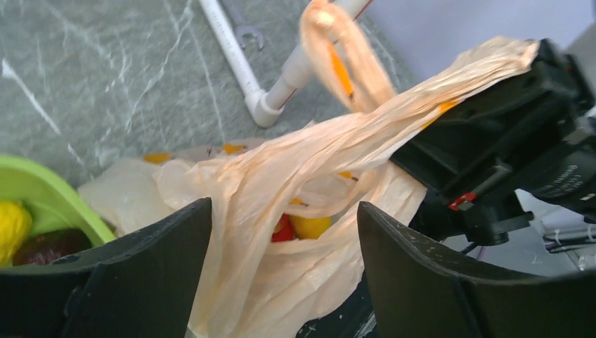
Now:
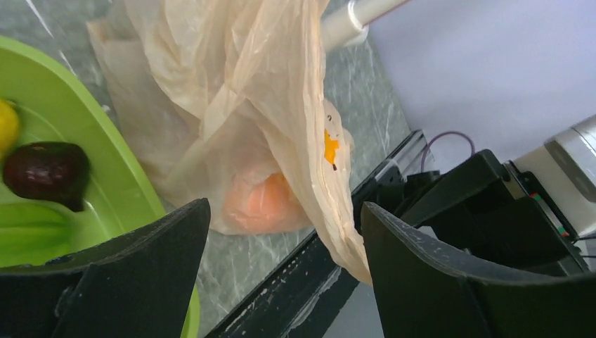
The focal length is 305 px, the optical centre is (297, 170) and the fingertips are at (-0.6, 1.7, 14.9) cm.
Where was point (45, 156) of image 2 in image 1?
[44, 245]
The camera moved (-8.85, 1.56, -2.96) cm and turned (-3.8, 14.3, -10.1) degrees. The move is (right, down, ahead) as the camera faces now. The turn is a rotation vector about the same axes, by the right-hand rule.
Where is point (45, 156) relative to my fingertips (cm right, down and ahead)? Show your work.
Match in image 1: (44, 245)
Lens distortion: small
Corrected for the turn = (44, 245) rotated by (3.8, -14.3, 10.1) degrees = (-129, 177)
Disparity in x = -129 - 45 = -174 px
Pixels from centre = -129 - 297 = -426 px
Depth = (focal length × move right - pixels from centre × move ahead) / disparity = (305 × (-8.85) - (-426) × (-2.96)) / (-174) = (-2699.25 - 1260.96) / (-174) = -3960.21 / (-174) = 22.8 cm
Right of the camera ≈ -19.2 cm
Down from the camera ≈ -1.1 cm
From the fingertips = (right, down, depth) - fingertips = (-19.2, -1.1, 22.8) - (-0.6, 1.7, 14.9) = (-18.6, -2.8, 7.9) cm
Between the fingers? no
